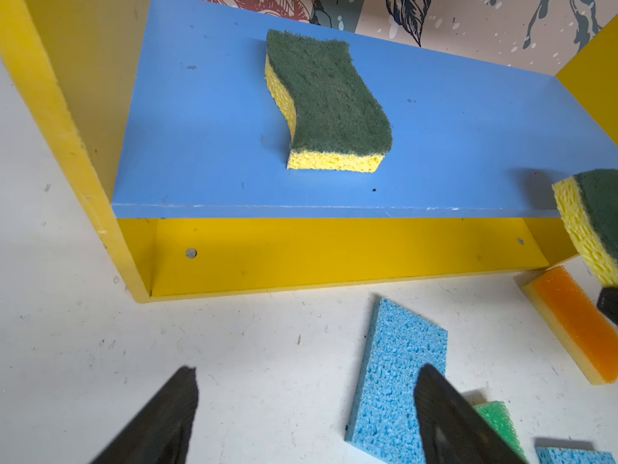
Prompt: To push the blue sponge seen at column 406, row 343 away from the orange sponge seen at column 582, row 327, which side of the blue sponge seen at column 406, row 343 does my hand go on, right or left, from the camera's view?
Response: Right.

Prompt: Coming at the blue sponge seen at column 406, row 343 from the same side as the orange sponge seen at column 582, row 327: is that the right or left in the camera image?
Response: Right.

